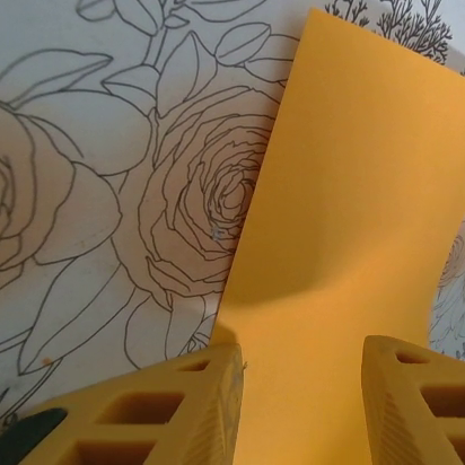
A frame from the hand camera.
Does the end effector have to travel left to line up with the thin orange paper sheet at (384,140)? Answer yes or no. no
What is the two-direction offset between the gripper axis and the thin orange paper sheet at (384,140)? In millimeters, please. 18mm to the right / 41mm up
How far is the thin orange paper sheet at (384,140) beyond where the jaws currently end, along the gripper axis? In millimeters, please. 23mm
